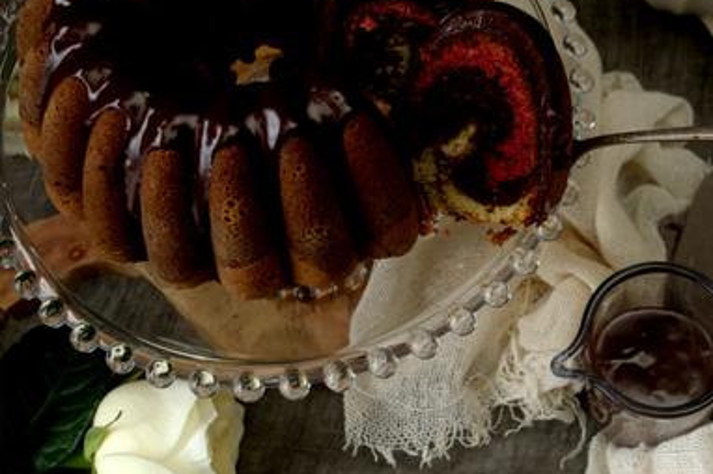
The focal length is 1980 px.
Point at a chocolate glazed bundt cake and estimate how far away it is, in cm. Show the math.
Pixel: (279, 66)
Edges: (21, 21), (570, 122)
Apparent size = √((570 − 21)² + (122 − 21)²) = 558 px
Physical size ≈ 25.2 cm
Distance from the camera = focal length × physical size ÷ apparent size = 1980 × 25.2 ÷ 558 = 89.4 cm
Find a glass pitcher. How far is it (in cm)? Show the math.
Pixel: (654, 353)
Edges: (600, 426), (710, 278)
Apparent size = √((710 − 600)² + (426 − 278)²) = 184 px
Physical size ≈ 8.7 cm
Distance from the camera = focal length × physical size ÷ apparent size = 1980 × 8.7 ÷ 184 = 93.6 cm
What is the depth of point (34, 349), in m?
0.979
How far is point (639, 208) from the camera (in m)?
0.994
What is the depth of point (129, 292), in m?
0.950
